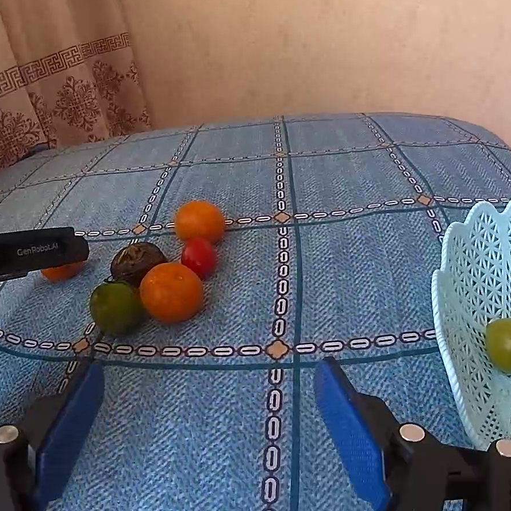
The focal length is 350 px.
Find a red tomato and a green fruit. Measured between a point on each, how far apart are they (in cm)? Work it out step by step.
Red tomato: at (198, 254), depth: about 24.5 cm
Green fruit: at (115, 306), depth: about 21.3 cm
Difference across the image: about 6.0 cm
Depth difference = 24.5 - 21.3 = 3.2 cm
Total distance = sqrt(difference across the image^2 + depth difference^2) = sqrt(6.0^2 + 3.2^2) = 6.8 cm
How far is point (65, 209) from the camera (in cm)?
36.4
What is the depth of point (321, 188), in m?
0.30
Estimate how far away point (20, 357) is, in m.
0.23
